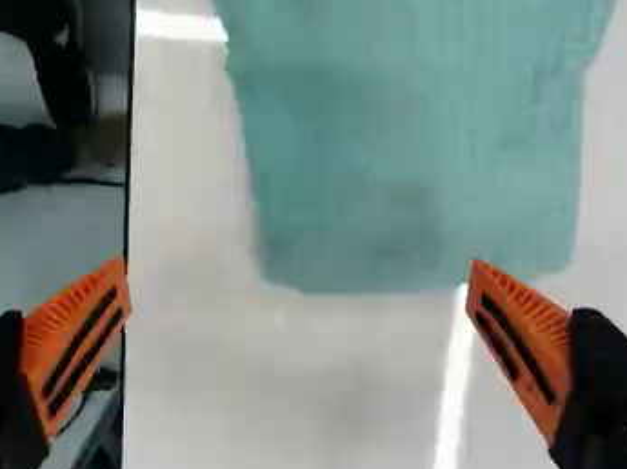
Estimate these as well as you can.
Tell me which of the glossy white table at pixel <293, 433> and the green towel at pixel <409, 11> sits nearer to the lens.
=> The closer one is the green towel.
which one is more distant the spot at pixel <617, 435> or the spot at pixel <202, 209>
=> The spot at pixel <202, 209>.
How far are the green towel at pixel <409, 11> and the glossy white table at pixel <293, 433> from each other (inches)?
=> Around 8.2 in, point to point.
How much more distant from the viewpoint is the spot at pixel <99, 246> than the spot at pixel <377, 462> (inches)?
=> Roughly 29.0 in farther from the camera.
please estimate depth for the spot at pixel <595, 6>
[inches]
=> Maybe 7.5 in.
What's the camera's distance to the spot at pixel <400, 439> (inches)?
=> 9.4 in.
